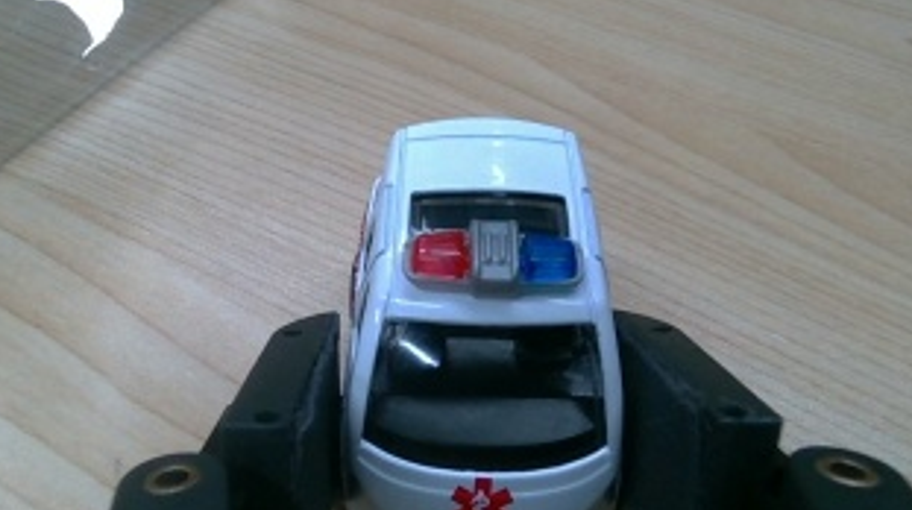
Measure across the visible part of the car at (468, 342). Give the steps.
True size ≈ 3.4 cm
Endpoints: (351, 338), (617, 348)
Size in pixels = √((617 − 351)² + (348 − 338)²) = 266 px
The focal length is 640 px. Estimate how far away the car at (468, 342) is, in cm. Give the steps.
Depth = focal length × true size ÷ size in pixels = 640 × 3.4 ÷ 266 = 8.2 cm
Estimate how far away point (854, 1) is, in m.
0.177
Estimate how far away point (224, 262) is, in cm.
13.0
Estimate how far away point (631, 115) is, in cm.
15.3
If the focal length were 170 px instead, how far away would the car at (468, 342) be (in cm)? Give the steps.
Depth = focal length × true size ÷ size in pixels = 170 × 3.4 ÷ 266 = 2.2 cm
